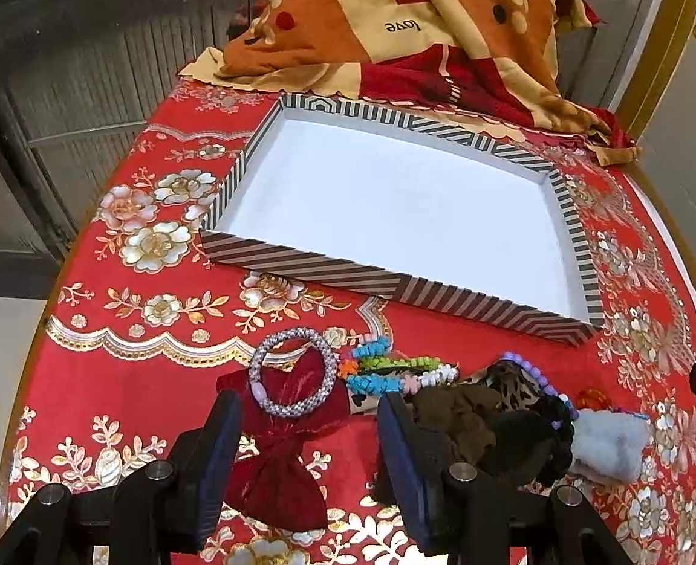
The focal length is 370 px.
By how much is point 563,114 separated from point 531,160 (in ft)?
0.733

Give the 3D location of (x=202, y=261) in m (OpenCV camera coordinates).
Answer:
(-0.114, -0.018, 0.278)

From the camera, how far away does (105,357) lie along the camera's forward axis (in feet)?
0.720

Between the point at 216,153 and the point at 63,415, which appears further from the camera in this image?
the point at 216,153

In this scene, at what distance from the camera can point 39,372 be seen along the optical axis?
7.52 inches

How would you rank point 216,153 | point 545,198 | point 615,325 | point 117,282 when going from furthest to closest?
point 545,198 → point 216,153 → point 615,325 → point 117,282

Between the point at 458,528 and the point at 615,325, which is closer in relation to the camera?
the point at 458,528

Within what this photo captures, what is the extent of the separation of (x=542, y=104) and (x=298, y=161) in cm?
42.5

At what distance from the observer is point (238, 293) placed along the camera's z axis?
10.45 inches

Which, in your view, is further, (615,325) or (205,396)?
(615,325)

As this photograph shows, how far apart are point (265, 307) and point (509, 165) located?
1.081 feet

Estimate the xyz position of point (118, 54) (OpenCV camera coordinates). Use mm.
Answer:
(-488, -530, 602)

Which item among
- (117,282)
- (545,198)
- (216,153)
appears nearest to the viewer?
(117,282)

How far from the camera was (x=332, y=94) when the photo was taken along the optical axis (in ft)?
1.487

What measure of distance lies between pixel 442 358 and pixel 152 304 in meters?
0.217

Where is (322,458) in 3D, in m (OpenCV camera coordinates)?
(-0.014, 0.106, 0.206)

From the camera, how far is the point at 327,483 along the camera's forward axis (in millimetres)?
198

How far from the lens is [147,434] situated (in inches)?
7.74

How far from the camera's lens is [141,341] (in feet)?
0.761

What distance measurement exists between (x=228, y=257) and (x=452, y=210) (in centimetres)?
21.2

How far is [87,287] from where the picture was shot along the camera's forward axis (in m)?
0.240

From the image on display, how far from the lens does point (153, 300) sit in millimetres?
251

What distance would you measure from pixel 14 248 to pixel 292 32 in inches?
51.51
